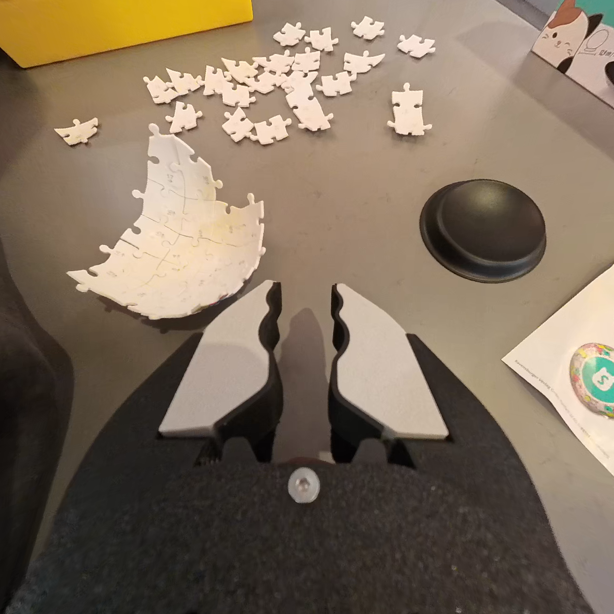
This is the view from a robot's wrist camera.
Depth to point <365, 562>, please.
4.0 cm
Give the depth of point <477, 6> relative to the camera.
28.7 cm
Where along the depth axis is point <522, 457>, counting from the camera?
15.1 cm
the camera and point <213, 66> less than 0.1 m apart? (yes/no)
No
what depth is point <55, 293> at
19.9 cm
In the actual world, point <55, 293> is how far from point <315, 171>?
23.1 cm
